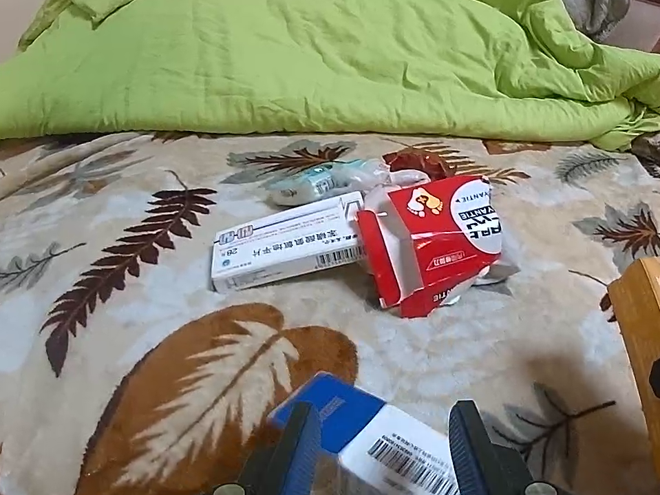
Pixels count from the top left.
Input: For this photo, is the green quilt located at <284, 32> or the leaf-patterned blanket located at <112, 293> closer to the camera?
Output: the leaf-patterned blanket
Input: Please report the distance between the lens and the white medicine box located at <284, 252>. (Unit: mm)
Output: ~266 millimetres
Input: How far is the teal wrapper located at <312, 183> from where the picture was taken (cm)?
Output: ~32.2 centimetres
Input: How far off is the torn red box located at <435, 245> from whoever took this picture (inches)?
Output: ~10.0 inches
